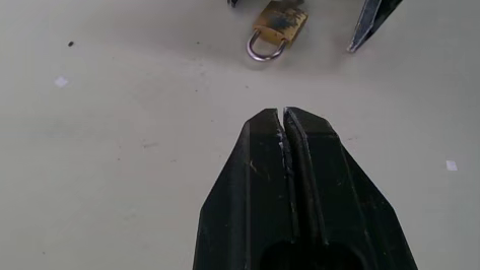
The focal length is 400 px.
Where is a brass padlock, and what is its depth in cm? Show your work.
Location: (280, 22)
Edge pixels: (261, 14), (293, 39)
Apparent size = sqrt((293 - 261)^2 + (39 - 14)^2) = 41 px
True size ≈ 2.4 cm
Distance = focal length * true size / apparent size = 400 * 2.4 / 41 = 23.4 cm
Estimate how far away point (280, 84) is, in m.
0.204
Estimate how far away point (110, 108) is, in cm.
19.3
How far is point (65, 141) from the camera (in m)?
0.181
